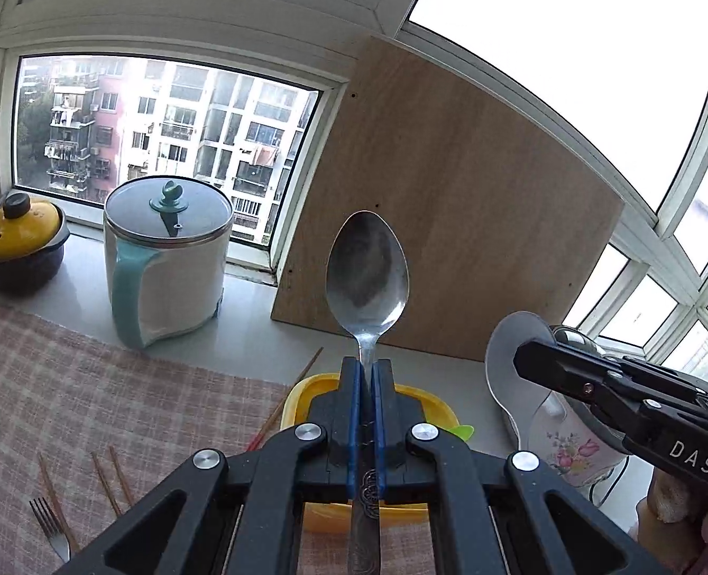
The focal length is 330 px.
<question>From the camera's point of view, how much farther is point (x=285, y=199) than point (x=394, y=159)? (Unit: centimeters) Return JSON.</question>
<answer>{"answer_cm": 12.1}</answer>
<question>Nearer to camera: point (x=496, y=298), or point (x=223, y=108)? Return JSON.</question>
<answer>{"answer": "point (x=223, y=108)"}</answer>
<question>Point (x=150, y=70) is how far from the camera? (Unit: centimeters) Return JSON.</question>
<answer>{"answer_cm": 34.5}</answer>
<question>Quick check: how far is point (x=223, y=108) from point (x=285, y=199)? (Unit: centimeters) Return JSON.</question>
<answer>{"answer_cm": 18.2}</answer>
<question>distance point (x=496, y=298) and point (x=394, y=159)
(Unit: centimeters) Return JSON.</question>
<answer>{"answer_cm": 29.0}</answer>
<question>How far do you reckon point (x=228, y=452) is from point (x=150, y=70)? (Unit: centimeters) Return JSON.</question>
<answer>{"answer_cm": 54.1}</answer>
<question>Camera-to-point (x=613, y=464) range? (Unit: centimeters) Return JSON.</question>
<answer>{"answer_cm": 30.0}</answer>
